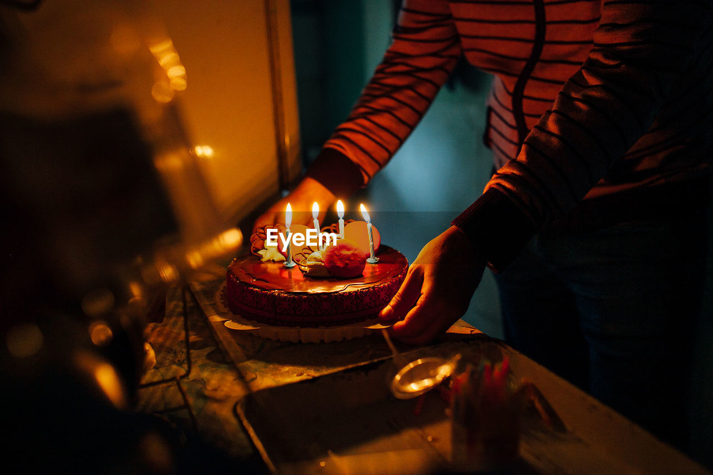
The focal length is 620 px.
If the birthday cake and the white candle at (289,236) were placed side by side, the bigger would be the birthday cake.
The sweater cuff at (496,229) is approximately 7 cm in width.
The camera sees the sweater cuff at (496,229) at a depth of 66 cm.
The vector from the birthday cake at (313,283) to the sweater cuff at (496,229) has a length of 24 cm.
